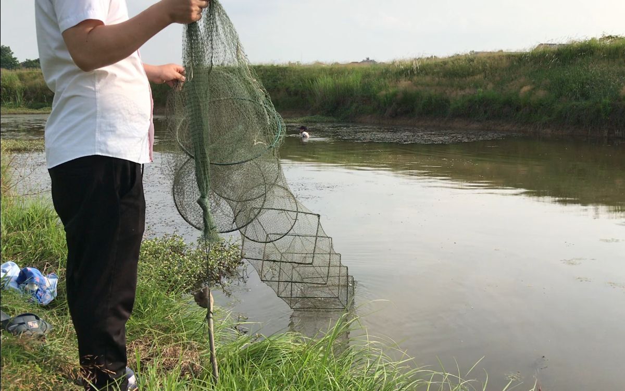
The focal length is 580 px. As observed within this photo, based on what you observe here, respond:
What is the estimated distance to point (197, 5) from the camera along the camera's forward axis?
5.99 ft

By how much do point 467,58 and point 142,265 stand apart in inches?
752

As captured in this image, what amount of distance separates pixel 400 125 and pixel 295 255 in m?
15.2

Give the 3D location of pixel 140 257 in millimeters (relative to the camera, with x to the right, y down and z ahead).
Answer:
(-1285, 466, 4359)

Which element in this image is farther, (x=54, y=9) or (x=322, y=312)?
(x=322, y=312)

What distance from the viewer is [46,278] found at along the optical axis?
3195 mm

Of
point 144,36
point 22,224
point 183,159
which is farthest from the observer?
point 22,224

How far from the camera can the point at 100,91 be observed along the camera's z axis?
1.77m

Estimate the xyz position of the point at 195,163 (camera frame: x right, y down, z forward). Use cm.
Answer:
(-47, -13, 233)

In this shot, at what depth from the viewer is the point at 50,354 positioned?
220 cm

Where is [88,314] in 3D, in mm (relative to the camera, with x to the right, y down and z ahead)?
(-715, 380, 1860)

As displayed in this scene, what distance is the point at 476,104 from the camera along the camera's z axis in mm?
17453

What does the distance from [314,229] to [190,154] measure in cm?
214

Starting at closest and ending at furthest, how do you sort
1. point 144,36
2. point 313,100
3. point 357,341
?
point 144,36, point 357,341, point 313,100

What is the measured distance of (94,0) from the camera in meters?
1.66

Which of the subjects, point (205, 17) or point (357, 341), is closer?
point (205, 17)

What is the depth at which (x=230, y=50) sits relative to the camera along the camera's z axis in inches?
98.0

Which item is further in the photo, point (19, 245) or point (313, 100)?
point (313, 100)

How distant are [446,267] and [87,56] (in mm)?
3876

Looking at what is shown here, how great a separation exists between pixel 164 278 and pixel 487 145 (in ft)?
34.3

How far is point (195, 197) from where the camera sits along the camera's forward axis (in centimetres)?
282

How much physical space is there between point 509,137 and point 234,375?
1355 cm

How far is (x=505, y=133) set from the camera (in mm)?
15641
